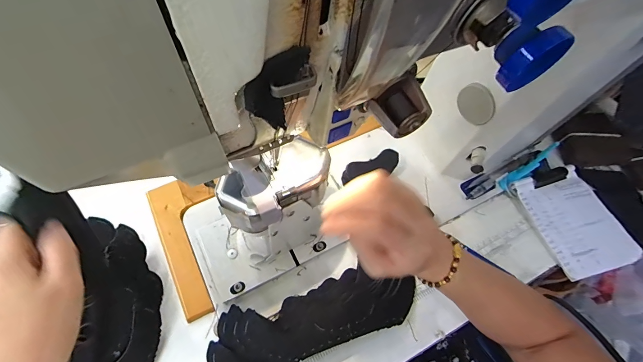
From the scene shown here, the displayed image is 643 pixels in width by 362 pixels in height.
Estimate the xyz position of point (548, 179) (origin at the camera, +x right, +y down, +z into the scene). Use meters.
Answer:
(0.350, -0.002, 0.491)

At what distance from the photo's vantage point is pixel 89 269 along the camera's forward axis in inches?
13.08

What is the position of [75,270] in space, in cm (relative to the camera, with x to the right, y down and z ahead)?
(-17.1, 6.3, 21.1)

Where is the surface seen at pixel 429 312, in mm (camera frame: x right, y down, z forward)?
(133, 163, 384)

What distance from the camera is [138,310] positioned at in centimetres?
34.7

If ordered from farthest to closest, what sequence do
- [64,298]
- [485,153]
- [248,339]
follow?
[485,153], [248,339], [64,298]

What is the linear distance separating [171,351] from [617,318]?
2.871ft

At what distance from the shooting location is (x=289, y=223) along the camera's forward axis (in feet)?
1.333

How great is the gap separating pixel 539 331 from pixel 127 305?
0.447m

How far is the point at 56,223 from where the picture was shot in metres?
0.232

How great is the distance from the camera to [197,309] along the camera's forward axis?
1.227ft

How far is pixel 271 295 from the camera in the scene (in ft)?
1.263

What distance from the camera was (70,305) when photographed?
0.656 ft

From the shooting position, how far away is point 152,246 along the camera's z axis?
16.59 inches

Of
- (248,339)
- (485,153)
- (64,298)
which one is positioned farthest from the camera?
(485,153)

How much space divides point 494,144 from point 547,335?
220 mm

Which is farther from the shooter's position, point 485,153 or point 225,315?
point 485,153

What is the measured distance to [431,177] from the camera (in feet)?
1.557

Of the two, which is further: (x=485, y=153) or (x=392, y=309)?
(x=485, y=153)

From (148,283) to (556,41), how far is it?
44.1 centimetres

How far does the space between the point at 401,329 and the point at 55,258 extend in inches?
13.64

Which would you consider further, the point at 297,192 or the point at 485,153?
the point at 485,153

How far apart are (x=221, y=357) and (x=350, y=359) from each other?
147mm
